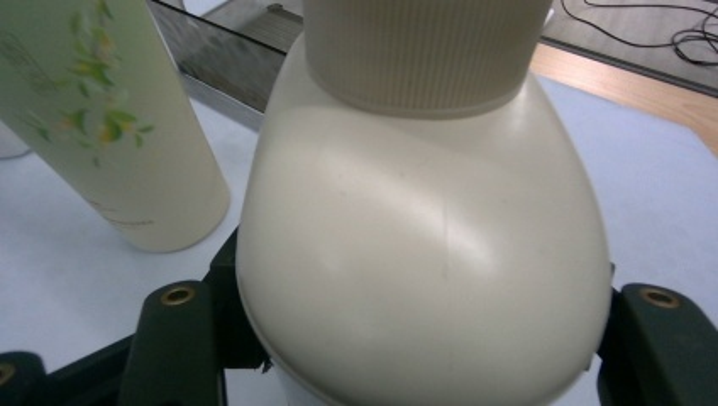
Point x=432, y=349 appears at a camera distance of 2.2 inches.
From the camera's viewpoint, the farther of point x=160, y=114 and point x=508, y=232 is point x=160, y=114.
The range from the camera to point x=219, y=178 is 10.0 inches.
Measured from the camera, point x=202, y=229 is 9.8 inches away.
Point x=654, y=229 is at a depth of 10.6 inches.
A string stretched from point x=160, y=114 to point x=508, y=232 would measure 6.9 inches.
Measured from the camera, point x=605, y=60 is 57.0 inches away.
